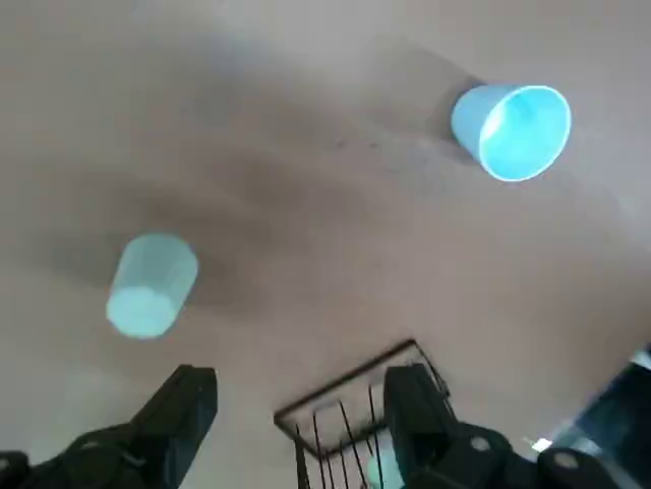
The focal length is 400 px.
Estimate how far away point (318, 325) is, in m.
0.481
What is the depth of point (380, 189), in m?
0.406
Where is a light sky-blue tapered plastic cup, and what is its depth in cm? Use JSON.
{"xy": [512, 126], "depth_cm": 36.8}
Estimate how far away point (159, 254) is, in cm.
37.7
